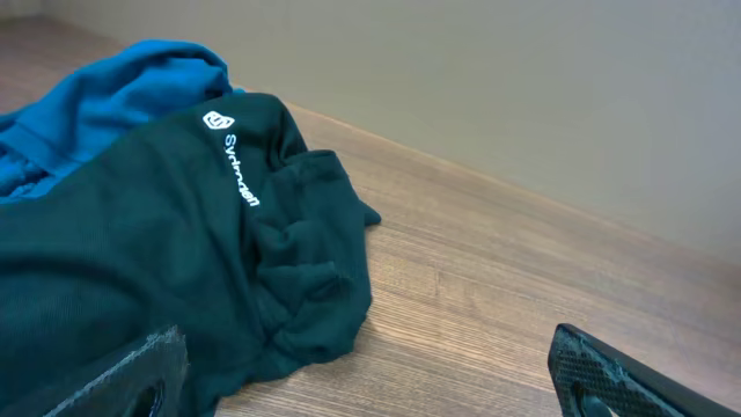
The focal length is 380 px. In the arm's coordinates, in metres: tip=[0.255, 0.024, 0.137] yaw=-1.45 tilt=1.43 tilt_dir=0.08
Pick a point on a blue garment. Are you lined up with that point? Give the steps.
Blue garment: at (166, 74)
Where the gripper would land if lowered straight down: below the picture
Gap right in the picture ≈ -0.165 m
Gap up in the picture ≈ 0.267 m
Picture right, in the arm's axes = (cos(yaw), sin(yaw)) = (cos(-1.45), sin(-1.45)) = (0.121, -0.993)
Picture up, in the arm's axes = (-sin(yaw), cos(yaw)) = (0.993, 0.121)
Move = gap right * picture right + gap up * picture up = -0.165 * (0.121, -0.993) + 0.267 * (0.993, 0.121) = (0.245, 0.196) m
Target = tip + move = (0.255, 0.024) + (0.245, 0.196) = (0.500, 0.220) m
Length of the move = sqrt(0.245^2 + 0.196^2) = 0.314 m
Lined up (within 0.02 m)? 0.314 >= 0.02, so no
